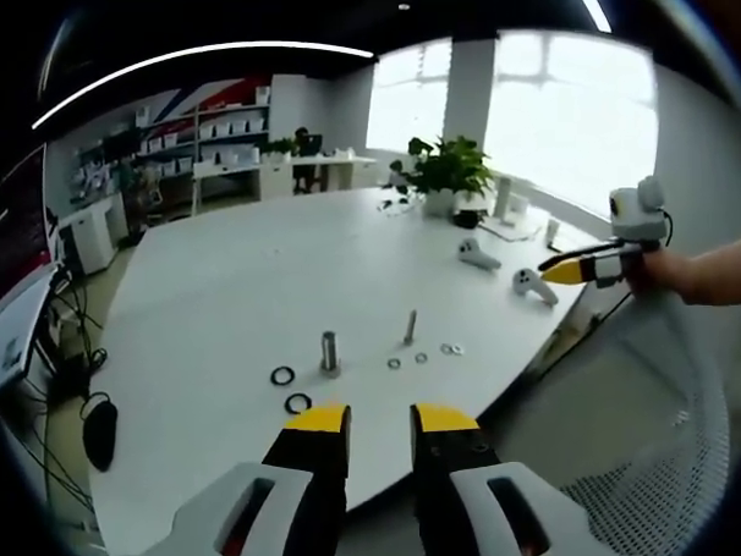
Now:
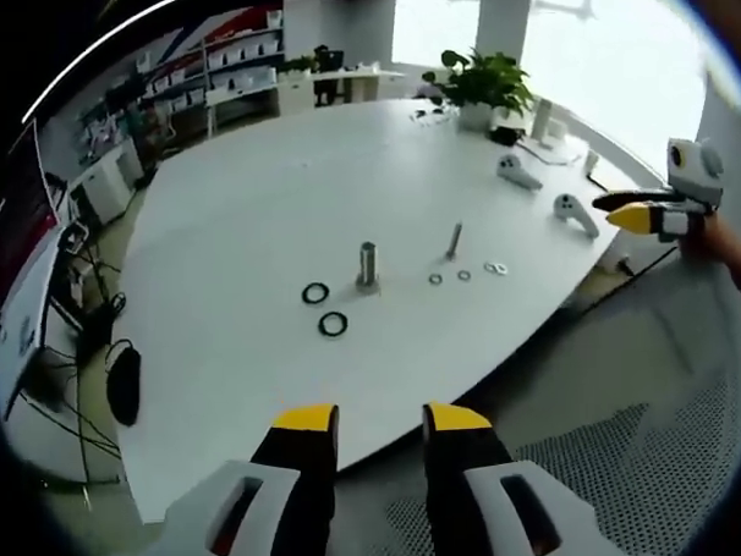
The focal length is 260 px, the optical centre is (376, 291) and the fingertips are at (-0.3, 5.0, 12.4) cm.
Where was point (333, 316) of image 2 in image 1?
[298, 397]
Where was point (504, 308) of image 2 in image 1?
[460, 384]
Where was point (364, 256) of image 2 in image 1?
[326, 343]
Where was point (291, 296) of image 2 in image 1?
[260, 377]
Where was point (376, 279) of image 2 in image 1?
[337, 364]
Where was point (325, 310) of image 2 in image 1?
[291, 392]
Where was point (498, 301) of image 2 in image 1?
[454, 379]
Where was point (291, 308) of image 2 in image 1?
[259, 388]
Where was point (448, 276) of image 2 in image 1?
[405, 360]
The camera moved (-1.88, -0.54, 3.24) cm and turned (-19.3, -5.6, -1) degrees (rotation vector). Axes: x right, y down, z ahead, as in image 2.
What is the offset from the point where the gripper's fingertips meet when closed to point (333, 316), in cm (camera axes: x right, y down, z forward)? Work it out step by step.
Same point in image 1: (298, 397)
Lens distortion: too large to triangulate
Depth by eye ≈ 30.9 cm
Right of the camera = (x - centre x) × depth / focal length = (333 - 376) × 30.9 / 260 = -5.1 cm
Down from the camera = (y - centre y) × depth / focal length = (316 - 291) × 30.9 / 260 = 3.0 cm
Offset = (right, down, depth) - fingertips = (-5.1, 3.0, 30.9) - (-0.3, 5.0, 12.4) = (-4.8, -2.0, 18.5) cm
Between the fingers? no
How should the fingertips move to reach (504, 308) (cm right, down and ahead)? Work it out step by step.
Same point in image 1: (460, 384)
Lens distortion: too large to triangulate
Depth by eye ≈ 32.1 cm
Right of the camera ≈ 17.2 cm
Down from the camera ≈ 2.3 cm
Offset = (right, down, depth) - fingertips = (17.2, 2.3, 32.1) - (-0.3, 5.0, 12.4) = (17.5, -2.7, 19.7) cm
Between the fingers? no
